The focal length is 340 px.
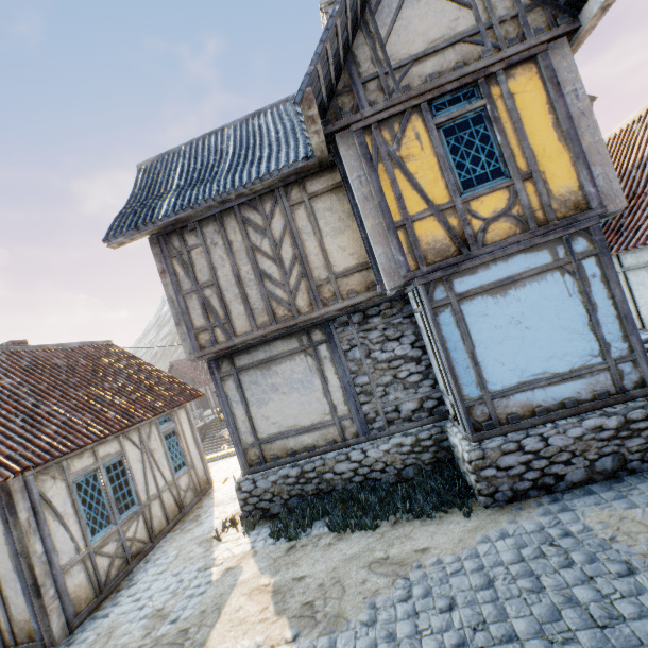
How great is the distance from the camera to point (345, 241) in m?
7.15

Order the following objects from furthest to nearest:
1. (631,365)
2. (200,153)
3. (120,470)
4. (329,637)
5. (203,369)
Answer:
(203,369)
(200,153)
(120,470)
(631,365)
(329,637)

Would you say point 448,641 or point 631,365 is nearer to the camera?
point 448,641

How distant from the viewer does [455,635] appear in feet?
12.0

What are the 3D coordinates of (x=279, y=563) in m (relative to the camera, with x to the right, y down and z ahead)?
(-0.78, 4.23, 5.91)

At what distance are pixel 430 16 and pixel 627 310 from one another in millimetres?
5971

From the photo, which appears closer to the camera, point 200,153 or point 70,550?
point 70,550

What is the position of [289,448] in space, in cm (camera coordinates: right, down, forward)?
(-82, 293, 790)

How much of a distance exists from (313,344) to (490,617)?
5.34 meters

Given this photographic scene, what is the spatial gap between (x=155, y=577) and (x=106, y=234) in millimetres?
7277

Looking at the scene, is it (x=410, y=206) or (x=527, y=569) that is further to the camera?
(x=410, y=206)

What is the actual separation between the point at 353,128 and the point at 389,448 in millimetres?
6429

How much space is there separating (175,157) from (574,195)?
9476 mm

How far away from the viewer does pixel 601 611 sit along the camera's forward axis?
3.45 m

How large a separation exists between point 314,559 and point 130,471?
5198 millimetres

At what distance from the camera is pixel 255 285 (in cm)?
740

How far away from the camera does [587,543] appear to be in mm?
4319

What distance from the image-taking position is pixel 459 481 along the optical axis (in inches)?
253

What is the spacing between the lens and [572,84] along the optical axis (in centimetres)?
579

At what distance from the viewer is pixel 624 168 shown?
8422 mm

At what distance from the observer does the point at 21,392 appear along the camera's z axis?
25.6 feet

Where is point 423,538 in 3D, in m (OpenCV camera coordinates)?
(1.58, 3.42, 5.39)

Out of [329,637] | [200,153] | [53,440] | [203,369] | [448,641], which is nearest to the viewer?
[448,641]
